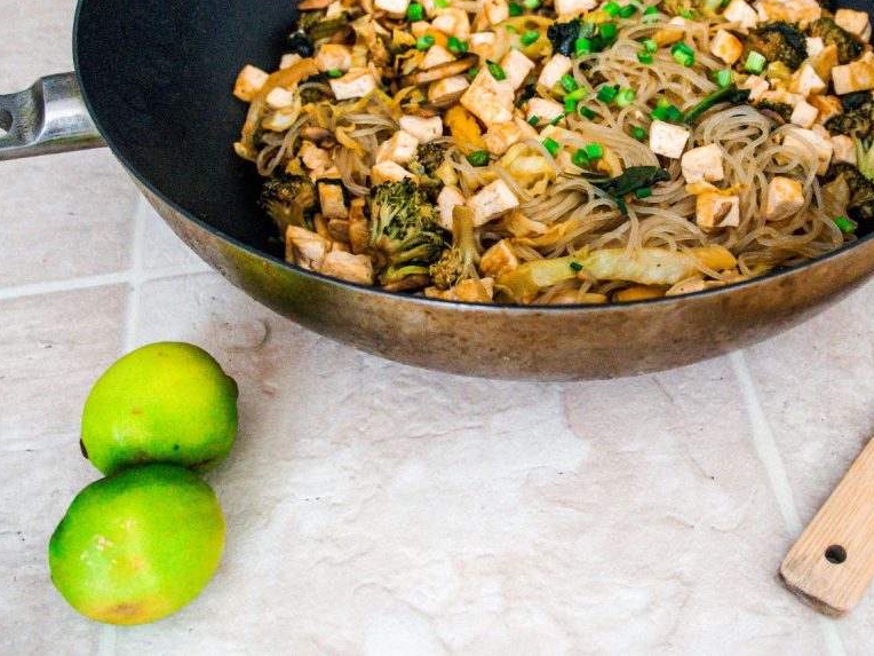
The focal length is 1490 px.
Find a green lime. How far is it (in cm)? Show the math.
Pixel: (136, 545)
Edge pixels: (60, 590), (214, 498)
Apparent span = sqrt((214 - 60)^2 + (590 - 498)^2) = 179 px
Real span ≈ 5.8 cm
Distance from the camera = focal length * real span / apparent span = 1490 * 5.8 / 179 = 48.3 cm
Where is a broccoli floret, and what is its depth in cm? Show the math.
Pixel: (403, 231)
Edge pixels: (398, 180), (407, 277)
Apparent span = sqrt((407 - 398)^2 + (277 - 180)^2) = 97 px
Real span ≈ 3.8 cm
Distance from the camera = focal length * real span / apparent span = 1490 * 3.8 / 97 = 58.4 cm
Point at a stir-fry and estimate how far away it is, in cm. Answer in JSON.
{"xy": [571, 119], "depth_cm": 62.9}
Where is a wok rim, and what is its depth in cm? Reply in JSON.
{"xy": [606, 306], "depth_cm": 46.4}
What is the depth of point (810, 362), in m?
0.586
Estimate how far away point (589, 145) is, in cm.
61.5
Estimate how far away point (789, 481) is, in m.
0.546
